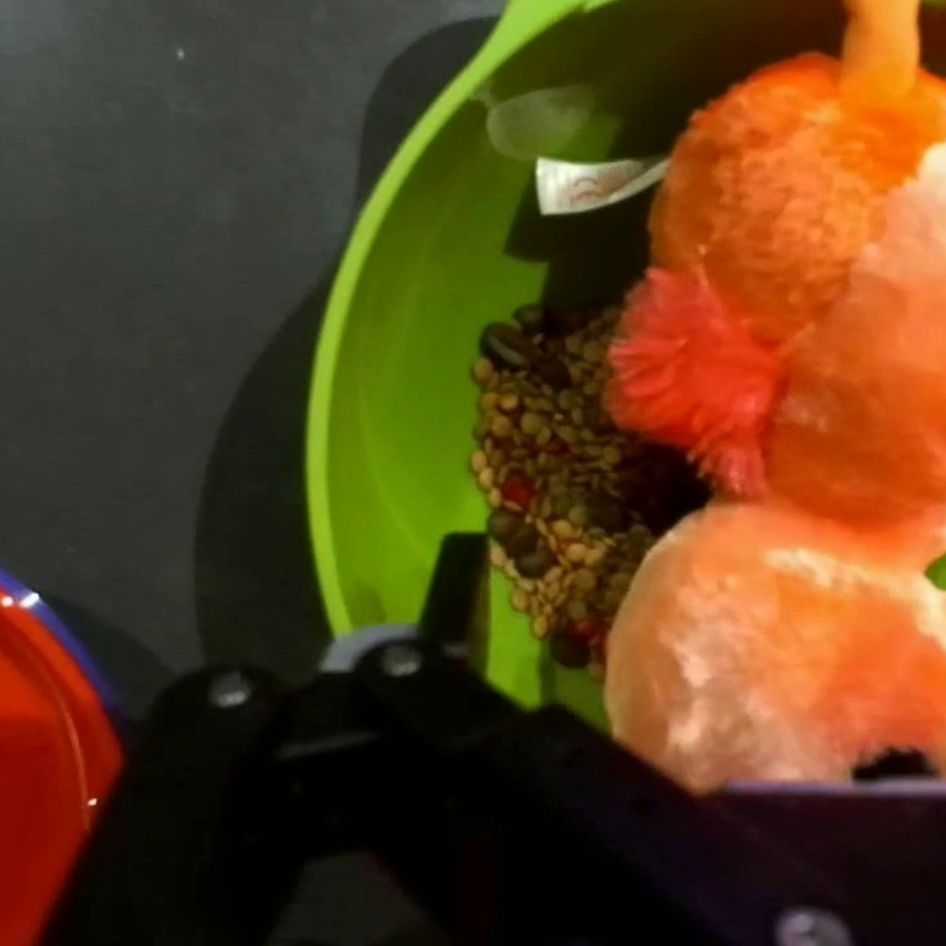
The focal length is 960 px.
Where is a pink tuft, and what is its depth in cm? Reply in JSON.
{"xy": [699, 379], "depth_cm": 18.6}
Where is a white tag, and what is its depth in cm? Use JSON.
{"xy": [582, 188], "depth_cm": 21.6}
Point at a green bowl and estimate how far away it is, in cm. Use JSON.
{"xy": [460, 254], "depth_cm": 21.3}
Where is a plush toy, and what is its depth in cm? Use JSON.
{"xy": [840, 356], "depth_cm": 17.1}
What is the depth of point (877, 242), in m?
0.17
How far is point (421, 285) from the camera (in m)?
0.20
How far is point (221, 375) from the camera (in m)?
0.23
